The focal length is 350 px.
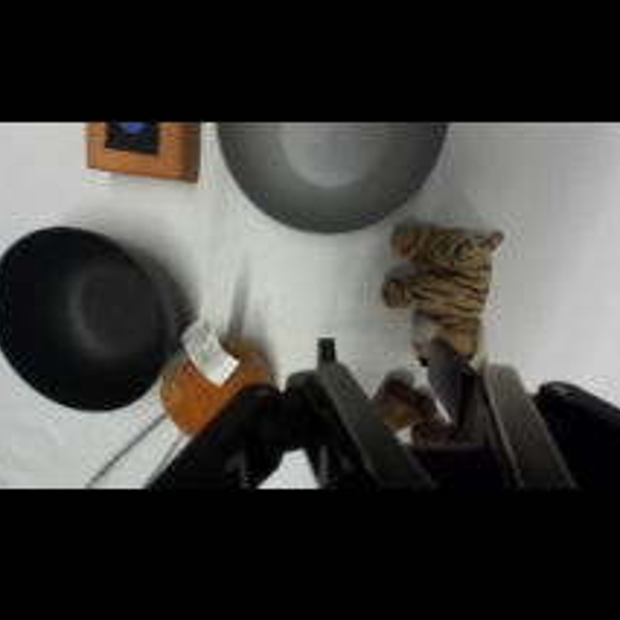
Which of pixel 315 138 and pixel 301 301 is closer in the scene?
pixel 315 138

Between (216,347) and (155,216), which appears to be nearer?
(216,347)

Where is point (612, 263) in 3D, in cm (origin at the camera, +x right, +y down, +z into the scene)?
(27.9, -4.3, 32.0)

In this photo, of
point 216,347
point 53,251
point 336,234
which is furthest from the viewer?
point 53,251

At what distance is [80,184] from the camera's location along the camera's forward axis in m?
0.36

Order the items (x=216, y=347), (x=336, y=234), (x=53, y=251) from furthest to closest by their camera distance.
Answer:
1. (x=53, y=251)
2. (x=216, y=347)
3. (x=336, y=234)

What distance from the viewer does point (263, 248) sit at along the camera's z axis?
13.87 inches

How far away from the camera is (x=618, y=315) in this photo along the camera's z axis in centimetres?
33.0

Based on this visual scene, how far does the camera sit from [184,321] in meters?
0.38

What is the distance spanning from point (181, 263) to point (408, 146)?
0.24m

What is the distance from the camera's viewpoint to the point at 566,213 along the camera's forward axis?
315 millimetres

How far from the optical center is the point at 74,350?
38.3 centimetres

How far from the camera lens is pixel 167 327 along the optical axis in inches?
12.35

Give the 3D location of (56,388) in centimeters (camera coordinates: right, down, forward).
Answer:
(-25.5, 8.0, 35.9)

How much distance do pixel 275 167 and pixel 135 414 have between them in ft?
1.05

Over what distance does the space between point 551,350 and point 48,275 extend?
50.6cm

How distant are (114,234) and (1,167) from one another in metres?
0.13

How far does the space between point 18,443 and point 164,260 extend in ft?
1.03

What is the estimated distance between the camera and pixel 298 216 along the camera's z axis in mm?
297

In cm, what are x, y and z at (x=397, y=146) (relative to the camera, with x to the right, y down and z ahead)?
(7.7, -14.4, 30.8)

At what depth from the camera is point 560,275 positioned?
12.87 inches

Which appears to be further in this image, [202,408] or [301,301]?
[301,301]

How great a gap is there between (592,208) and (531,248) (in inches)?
2.36
